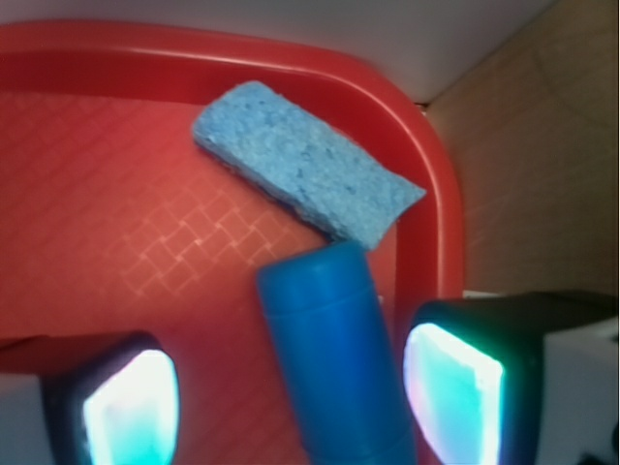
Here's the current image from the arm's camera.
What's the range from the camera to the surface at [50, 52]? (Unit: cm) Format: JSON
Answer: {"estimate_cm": 9.2}
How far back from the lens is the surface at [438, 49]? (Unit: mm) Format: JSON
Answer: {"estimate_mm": 101}
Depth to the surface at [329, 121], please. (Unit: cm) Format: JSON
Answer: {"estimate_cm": 11.6}
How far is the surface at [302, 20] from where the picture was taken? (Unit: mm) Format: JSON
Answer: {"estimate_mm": 96}
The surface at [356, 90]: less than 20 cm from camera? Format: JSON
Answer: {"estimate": true}
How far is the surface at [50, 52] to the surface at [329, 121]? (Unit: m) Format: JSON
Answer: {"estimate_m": 0.095}
